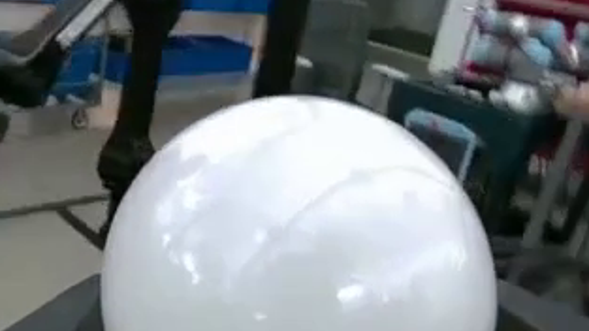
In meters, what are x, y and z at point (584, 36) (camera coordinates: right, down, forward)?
(1.365, -0.610, 3.098)

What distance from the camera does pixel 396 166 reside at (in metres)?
0.087

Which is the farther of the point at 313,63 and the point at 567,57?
the point at 313,63

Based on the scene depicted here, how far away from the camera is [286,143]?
0.280 feet

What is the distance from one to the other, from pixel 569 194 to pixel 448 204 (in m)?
2.654

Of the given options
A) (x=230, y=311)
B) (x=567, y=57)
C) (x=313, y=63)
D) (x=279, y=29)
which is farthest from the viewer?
(x=313, y=63)

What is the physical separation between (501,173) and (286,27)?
195.8 centimetres

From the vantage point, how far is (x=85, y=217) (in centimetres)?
277.2

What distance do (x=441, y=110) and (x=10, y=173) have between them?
2136 millimetres

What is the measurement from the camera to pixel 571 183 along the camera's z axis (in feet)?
8.219

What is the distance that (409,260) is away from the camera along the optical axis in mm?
80

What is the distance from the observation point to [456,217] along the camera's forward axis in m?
0.087

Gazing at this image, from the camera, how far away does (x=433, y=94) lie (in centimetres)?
255.0

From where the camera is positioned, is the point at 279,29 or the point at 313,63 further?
the point at 313,63

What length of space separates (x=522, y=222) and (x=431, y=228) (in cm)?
272.2

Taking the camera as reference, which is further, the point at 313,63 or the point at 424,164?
the point at 313,63

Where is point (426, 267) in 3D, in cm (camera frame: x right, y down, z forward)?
(1.7, 1.3, 8.1)

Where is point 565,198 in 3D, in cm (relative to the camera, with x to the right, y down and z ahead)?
(105.6, 13.3, 253.0)

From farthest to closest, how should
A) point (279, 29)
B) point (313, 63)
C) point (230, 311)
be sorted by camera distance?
point (313, 63) → point (279, 29) → point (230, 311)

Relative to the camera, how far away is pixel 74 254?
2448mm

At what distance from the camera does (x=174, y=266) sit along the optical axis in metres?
0.078

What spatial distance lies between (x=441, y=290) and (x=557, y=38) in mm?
2593
